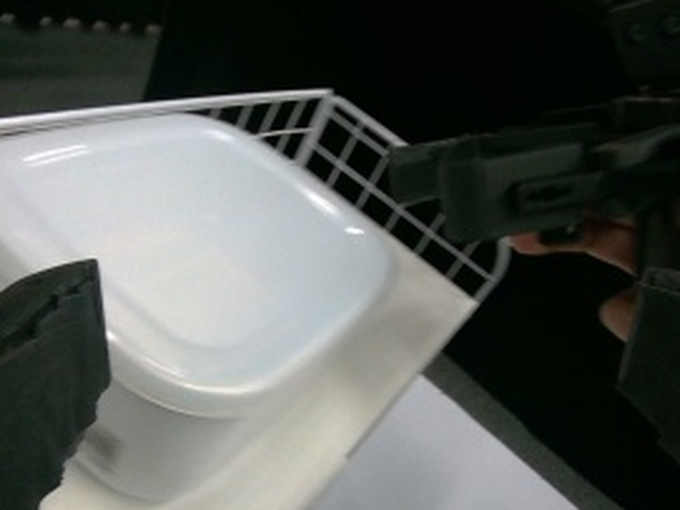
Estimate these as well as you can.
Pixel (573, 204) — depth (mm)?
about 162 millimetres

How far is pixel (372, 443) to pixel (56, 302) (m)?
about 0.444 metres

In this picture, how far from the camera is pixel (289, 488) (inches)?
about 7.5 inches

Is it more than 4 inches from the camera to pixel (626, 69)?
yes

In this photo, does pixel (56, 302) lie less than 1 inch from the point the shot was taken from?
no

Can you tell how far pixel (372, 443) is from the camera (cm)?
about 48.2 centimetres

